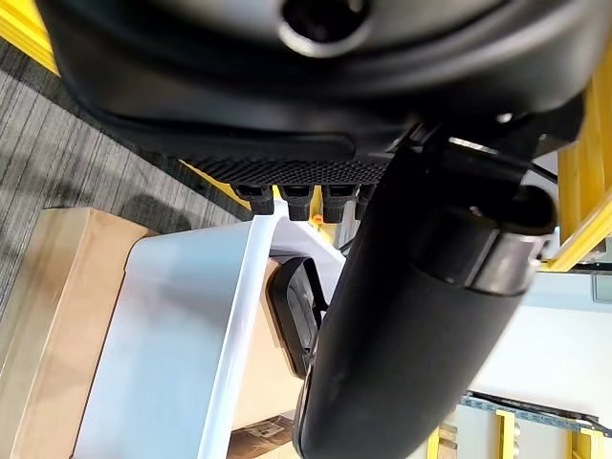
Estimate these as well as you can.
| the spot at pixel (510, 149) depth estimate | 5.6 cm |
| farther from viewpoint the spot at pixel (257, 441) vs the spot at pixel (413, 244) | The spot at pixel (257, 441) |
| the spot at pixel (98, 162)-the spot at pixel (162, 180) closer to camera | The spot at pixel (98, 162) |
| camera-to-spot at pixel (488, 310) distance | 6.3 cm |
| the spot at pixel (420, 442) depth from viewpoint | 8.3 cm |
| the spot at pixel (162, 180) to the spot at pixel (488, 310) dist | 86.6 cm |
